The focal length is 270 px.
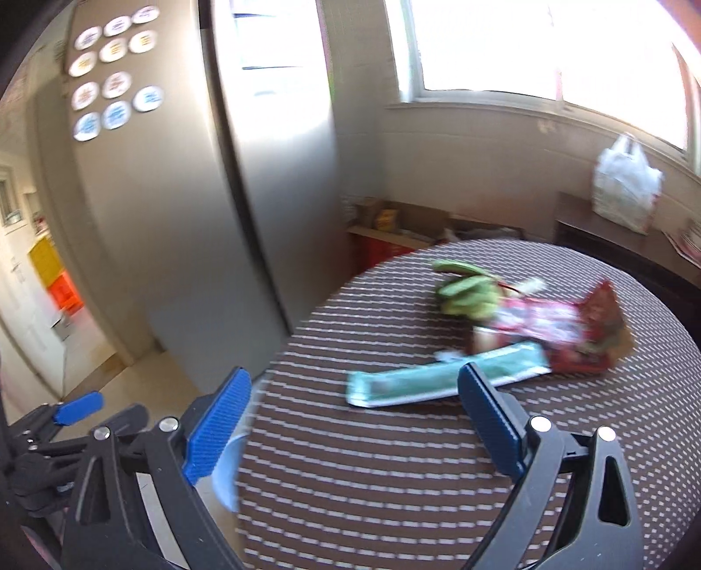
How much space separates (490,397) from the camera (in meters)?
0.080

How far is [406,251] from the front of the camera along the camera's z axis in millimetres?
1214

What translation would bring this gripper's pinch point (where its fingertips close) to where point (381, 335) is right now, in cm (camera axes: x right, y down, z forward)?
(2.7, 0.5, 12.9)

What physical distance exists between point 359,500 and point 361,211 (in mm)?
1340

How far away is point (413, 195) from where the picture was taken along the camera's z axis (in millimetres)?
1316

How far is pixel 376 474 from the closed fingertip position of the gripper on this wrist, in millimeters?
90

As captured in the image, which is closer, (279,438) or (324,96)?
(279,438)

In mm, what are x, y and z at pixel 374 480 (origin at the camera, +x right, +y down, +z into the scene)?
(14, 125, 148)

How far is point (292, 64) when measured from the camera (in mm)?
675

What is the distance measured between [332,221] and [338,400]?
99.6 cm

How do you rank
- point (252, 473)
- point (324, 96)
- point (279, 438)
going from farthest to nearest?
point (324, 96)
point (279, 438)
point (252, 473)

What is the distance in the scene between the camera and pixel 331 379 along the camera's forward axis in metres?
0.223

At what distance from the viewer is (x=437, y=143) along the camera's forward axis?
1.062 meters

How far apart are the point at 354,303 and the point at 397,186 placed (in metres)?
1.217

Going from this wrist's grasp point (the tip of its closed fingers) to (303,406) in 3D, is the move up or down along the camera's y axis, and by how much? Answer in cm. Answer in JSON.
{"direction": "down", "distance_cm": 5.6}

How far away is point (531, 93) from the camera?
2.408 feet

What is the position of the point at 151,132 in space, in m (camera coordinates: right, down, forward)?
(-0.530, -0.421, 0.463)

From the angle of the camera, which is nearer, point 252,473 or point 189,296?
point 252,473

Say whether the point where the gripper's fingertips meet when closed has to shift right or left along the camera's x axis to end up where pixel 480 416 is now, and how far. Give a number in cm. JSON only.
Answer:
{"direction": "right", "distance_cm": 4.5}

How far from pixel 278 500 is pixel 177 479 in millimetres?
136

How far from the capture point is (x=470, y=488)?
131 mm

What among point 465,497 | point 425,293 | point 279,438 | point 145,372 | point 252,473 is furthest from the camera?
point 145,372

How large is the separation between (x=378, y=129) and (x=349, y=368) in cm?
134.1

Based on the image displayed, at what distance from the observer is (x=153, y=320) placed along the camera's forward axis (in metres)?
0.655

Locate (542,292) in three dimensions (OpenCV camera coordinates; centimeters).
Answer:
(23.2, 0.0, 27.1)

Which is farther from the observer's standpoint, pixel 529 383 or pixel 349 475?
pixel 529 383

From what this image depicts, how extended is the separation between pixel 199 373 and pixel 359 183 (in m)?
1.285
